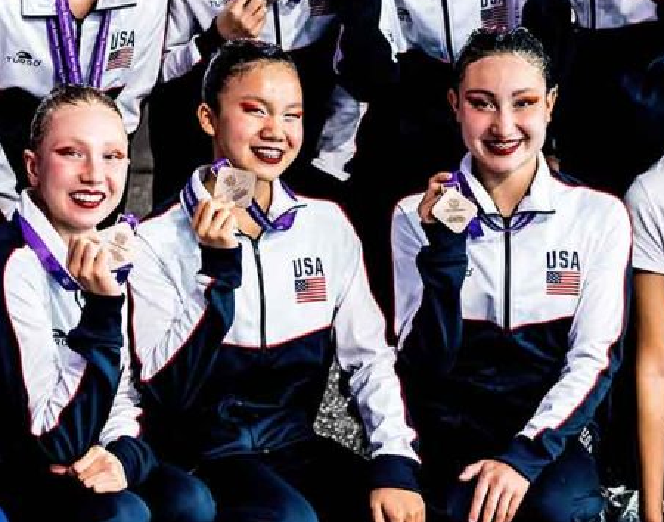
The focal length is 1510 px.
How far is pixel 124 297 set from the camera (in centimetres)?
262

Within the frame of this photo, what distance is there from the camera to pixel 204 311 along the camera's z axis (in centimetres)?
285

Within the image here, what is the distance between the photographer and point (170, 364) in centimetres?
289

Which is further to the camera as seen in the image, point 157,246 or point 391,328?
point 391,328

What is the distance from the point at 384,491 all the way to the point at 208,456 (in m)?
0.36

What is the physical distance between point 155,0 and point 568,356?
1.16 meters

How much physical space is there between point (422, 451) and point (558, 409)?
310mm

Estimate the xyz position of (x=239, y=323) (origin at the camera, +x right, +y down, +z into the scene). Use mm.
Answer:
(-180, 122, 2948)

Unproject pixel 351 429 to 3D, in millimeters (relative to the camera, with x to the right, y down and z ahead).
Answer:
(50, 443, 4015)

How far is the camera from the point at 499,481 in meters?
2.90

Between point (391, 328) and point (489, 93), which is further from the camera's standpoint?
point (391, 328)

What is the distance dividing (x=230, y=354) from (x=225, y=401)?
102 millimetres

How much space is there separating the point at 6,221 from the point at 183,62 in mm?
638

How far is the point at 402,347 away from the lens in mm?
3128

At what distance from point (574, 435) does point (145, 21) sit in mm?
1249

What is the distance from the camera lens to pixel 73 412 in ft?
8.56

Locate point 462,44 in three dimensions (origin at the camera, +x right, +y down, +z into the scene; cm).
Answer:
(29, -48, 337)

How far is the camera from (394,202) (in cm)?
355

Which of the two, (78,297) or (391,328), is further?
(391,328)

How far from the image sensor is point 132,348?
9.67ft

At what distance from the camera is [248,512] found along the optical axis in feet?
9.36
